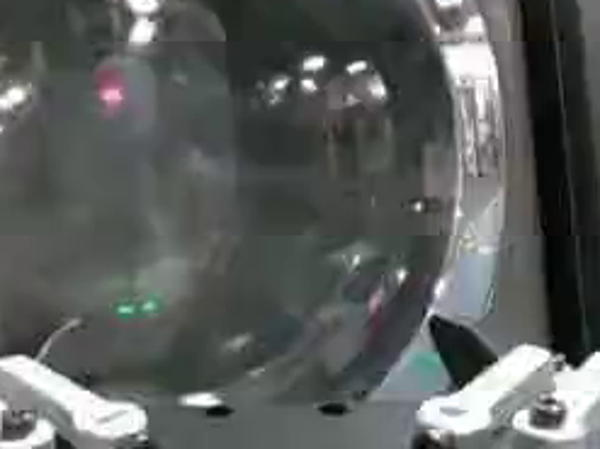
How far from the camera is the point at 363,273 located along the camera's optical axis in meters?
0.663

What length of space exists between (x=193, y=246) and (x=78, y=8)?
20.6cm

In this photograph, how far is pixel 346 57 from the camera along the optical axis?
0.650 m

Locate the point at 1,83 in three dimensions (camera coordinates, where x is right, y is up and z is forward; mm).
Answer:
(-216, 101, 555)

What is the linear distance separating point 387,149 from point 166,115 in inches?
7.17

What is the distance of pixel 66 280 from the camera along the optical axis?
596 millimetres

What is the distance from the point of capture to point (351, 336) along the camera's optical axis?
2.136 ft

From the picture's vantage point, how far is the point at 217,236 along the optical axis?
64.9cm

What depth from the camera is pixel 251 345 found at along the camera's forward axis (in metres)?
0.649

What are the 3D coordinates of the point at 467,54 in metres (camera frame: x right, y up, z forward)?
(0.134, 0.138, 0.651)

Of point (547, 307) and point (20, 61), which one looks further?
point (547, 307)

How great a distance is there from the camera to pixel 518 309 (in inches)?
30.03

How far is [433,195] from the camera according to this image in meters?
0.652

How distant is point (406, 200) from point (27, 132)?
0.302m

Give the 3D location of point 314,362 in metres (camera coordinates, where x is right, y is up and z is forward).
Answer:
(0.010, -0.106, 0.645)

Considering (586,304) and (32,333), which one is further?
(586,304)

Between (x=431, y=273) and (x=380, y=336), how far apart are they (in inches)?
2.49

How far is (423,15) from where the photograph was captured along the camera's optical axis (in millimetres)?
632

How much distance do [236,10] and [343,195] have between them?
6.85 inches

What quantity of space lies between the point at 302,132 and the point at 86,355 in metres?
0.245
